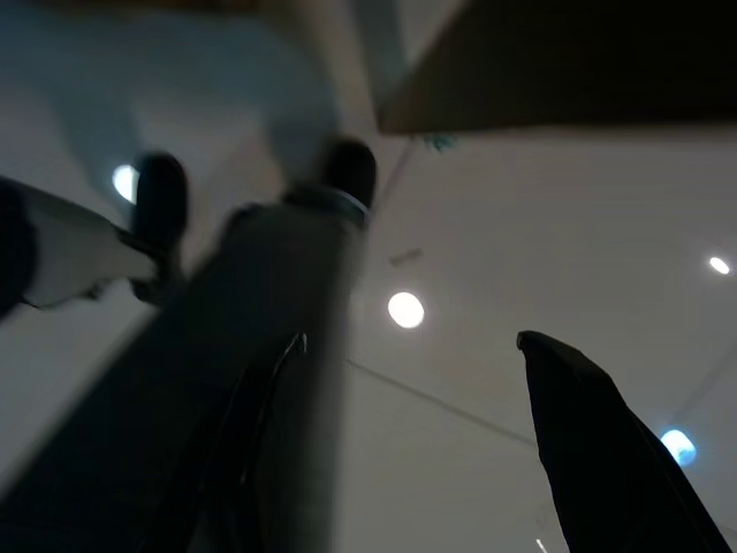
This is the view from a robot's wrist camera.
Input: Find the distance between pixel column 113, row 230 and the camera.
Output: Around 0.432 metres.
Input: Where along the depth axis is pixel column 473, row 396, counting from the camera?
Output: Around 0.709 metres.
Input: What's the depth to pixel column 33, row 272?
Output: Around 0.330 metres.
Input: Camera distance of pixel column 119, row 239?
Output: Around 0.439 metres.
